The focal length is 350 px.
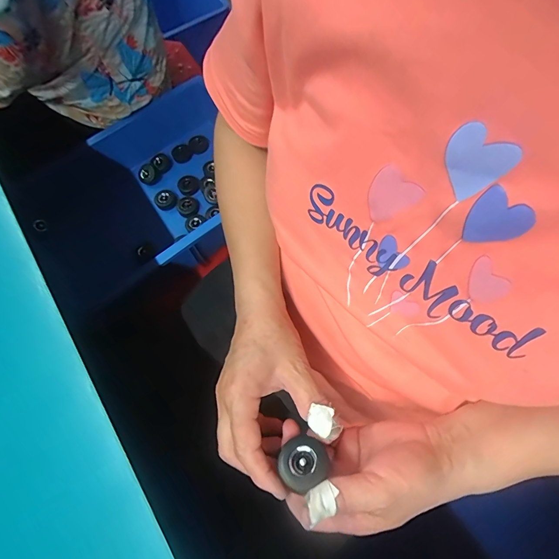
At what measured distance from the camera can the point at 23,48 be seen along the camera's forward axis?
17.82 inches

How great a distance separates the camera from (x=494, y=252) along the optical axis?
16.6cm

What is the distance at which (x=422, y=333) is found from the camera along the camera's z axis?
212 mm

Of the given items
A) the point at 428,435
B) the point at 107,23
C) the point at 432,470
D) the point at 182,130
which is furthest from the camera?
the point at 182,130

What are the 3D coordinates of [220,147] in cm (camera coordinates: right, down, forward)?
(-6.0, -13.7, 36.5)

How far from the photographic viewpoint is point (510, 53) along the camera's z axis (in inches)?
5.14

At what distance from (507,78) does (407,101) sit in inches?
1.58

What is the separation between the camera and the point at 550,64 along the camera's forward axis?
4.92 inches

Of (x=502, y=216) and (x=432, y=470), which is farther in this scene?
(x=432, y=470)

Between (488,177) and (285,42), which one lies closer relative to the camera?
(488,177)

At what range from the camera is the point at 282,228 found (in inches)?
10.75

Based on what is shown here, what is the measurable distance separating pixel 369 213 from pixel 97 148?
0.680m

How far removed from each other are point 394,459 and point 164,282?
45.8 cm

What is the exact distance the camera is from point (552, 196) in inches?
5.47

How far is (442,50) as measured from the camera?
143mm

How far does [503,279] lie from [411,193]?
63 millimetres

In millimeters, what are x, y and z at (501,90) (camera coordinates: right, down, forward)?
(88, -75, 136)

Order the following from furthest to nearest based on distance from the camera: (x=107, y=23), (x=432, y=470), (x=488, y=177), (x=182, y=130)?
(x=182, y=130)
(x=107, y=23)
(x=432, y=470)
(x=488, y=177)

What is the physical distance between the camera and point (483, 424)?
0.258 meters

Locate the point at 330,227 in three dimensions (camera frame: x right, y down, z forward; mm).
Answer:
(33, -34, 226)

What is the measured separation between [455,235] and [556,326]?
0.215ft

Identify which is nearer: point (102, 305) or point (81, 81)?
point (102, 305)

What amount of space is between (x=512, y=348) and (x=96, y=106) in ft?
2.546
